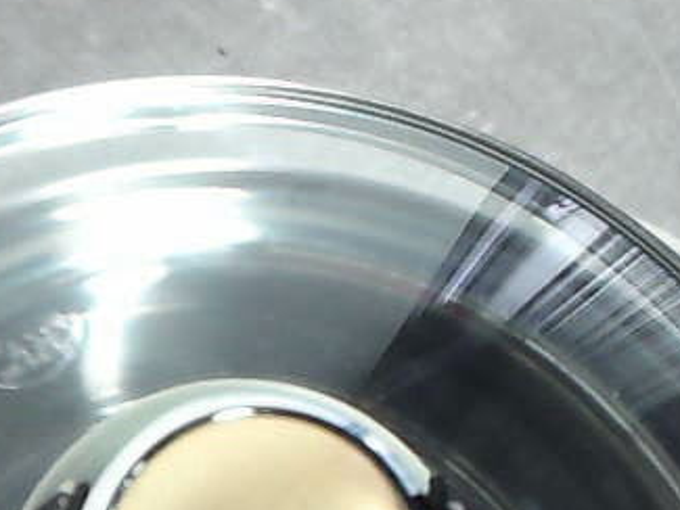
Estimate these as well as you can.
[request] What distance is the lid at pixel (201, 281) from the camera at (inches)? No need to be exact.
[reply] 8 inches
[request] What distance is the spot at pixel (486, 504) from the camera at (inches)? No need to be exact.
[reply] 8 inches
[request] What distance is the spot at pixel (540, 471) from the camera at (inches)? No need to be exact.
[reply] 8 inches
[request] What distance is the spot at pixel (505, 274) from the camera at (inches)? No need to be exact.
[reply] 8 inches
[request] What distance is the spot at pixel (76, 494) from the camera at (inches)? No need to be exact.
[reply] 5 inches
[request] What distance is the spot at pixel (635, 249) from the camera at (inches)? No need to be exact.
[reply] 7 inches
